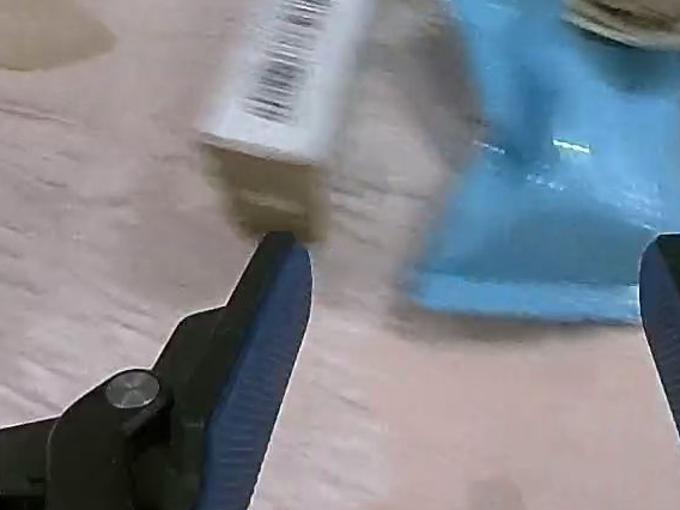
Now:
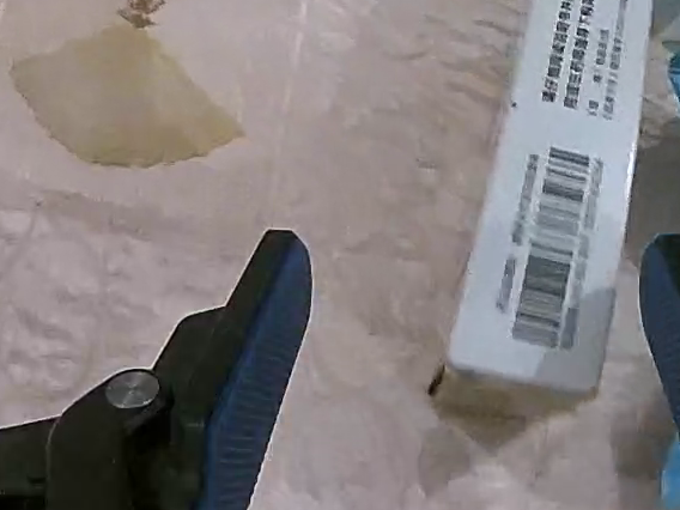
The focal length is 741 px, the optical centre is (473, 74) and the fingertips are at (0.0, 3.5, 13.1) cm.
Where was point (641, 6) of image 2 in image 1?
out of view
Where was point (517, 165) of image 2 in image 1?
[273, 8]
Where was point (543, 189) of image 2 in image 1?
[286, 19]
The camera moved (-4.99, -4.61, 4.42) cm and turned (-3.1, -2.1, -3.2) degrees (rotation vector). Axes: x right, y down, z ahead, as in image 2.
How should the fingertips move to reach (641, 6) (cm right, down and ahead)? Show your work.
Same point in image 1: out of view, so can't triangulate
Depth by eye ≈ 16.0 cm
Right of the camera = (x - centre x) * depth / focal length = (641 - 473) * 16.0 / 741 = 3.6 cm
Down from the camera = (y - centre y) * depth / focal length = (6 - 74) * 16.0 / 741 = -1.5 cm
From the fingertips = (right, down, depth) - fingertips = (3.6, -1.5, 16.0) - (0.0, 3.5, 13.1) = (3.6, -5.0, 2.9) cm
Between the fingers? no
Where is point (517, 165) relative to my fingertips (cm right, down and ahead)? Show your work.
Same point in image 1: (273, 8)
Lens distortion: small
Without the rotation = (273, 8) rotated by (3.1, 2.1, 3.2) degrees = (306, -42)
Shift in x = 306 - 517 = -211 px
Pixels from centre = 306 - 473 = -167 px
Depth = (focal length * move right - pixels from centre * move ahead) / shift = (741 * (-4.99) - (-167) * 4.42) / (-211) = (-3697.59 - (-738.14)) / (-211) = -2959.45 / (-211) = 14.0 cm
Right of the camera = (x - centre x) * depth / focal length = (517 - 473) * 14.0 / 741 = 0.8 cm
Down from the camera = (y - centre y) * depth / focal length = (165 - 74) * 14.0 / 741 = 1.7 cm
From the fingertips = (right, down, depth) - fingertips = (0.8, 1.7, 14.0) - (0.0, 3.5, 13.1) = (0.8, -1.8, 0.9) cm
Between the fingers? maybe
